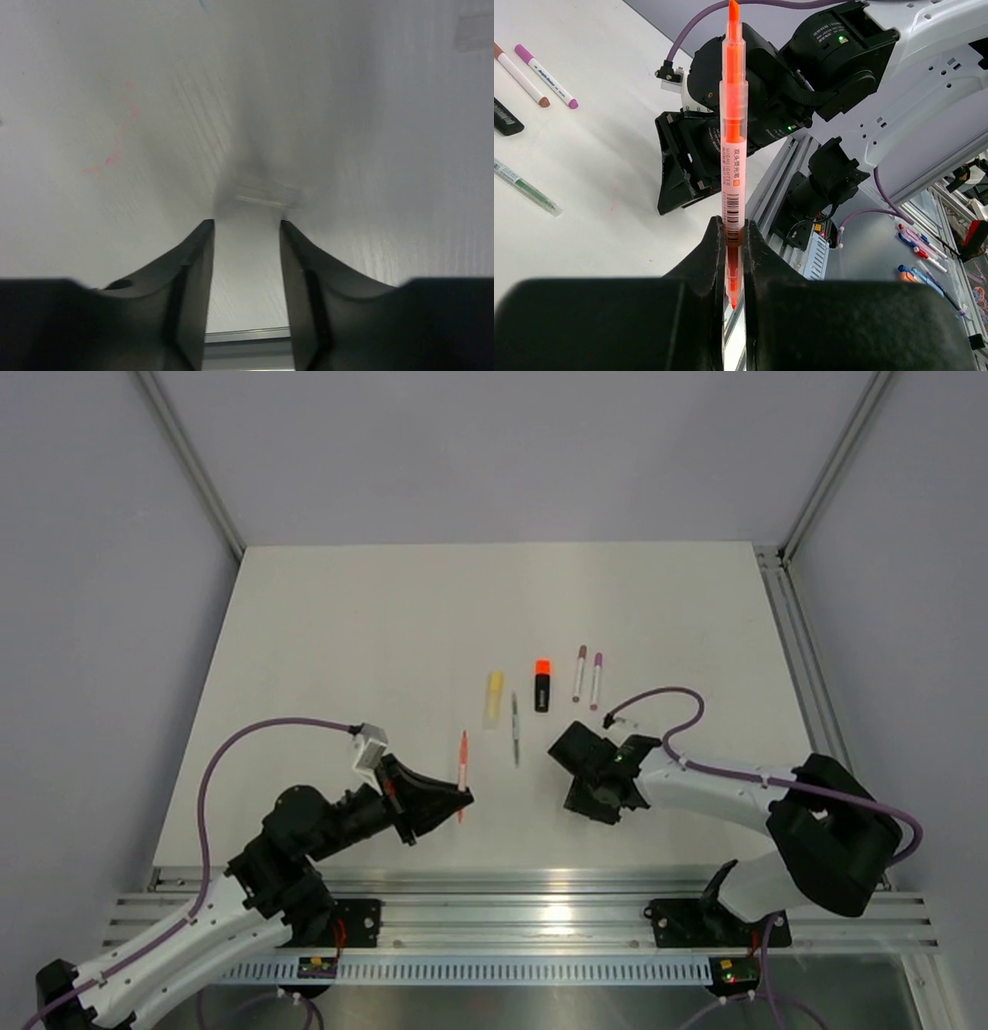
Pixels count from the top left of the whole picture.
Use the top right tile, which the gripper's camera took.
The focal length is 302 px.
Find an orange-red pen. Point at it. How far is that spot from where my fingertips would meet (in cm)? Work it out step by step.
Where the fingertips would meet: pixel (738, 227), depth ~ 14.9 cm
Orange-red pen: pixel (733, 124), depth ~ 10.8 cm
Ahead = object depth - fingertip depth = 10.8 - 14.9 = -4.1 cm
Right of the fingertips ~ -0.1 cm
Down from the fingertips ~ -4.2 cm
Distance = sqrt(ahead**2 + right**2 + down**2) = sqrt((-4.1)**2 + (-0.1)**2 + (-4.2)**2) = 5.9 cm
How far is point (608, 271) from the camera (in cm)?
31.0
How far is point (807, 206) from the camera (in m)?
0.528
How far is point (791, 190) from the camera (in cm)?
56.4
